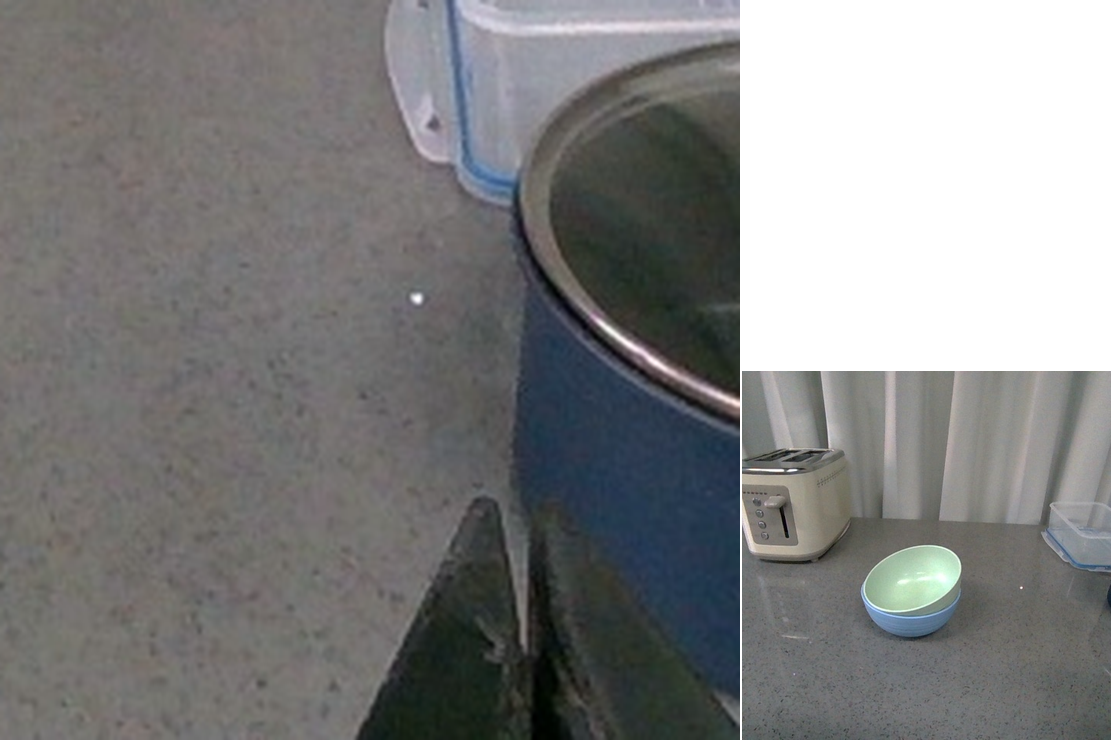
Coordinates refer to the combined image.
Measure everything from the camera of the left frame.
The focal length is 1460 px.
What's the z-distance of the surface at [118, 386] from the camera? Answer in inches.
About 16.8 inches from the camera.
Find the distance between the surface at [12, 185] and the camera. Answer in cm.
That's 51.1 centimetres.
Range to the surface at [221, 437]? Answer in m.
I'd say 0.409 metres.
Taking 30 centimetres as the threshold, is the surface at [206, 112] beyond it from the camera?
Yep.
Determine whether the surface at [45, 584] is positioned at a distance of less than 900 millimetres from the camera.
Yep.
